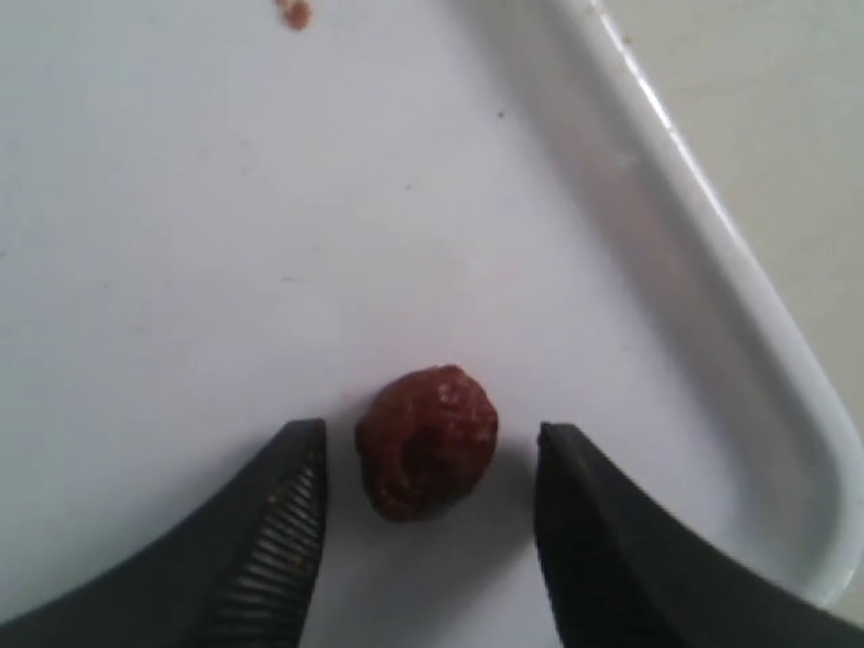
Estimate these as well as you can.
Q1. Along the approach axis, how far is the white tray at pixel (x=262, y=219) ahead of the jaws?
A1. Around 0.017 m forward.

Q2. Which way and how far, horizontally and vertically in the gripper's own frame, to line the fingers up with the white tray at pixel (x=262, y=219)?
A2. It's 0.032 m left and 0.042 m up.

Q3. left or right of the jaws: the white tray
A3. Left.

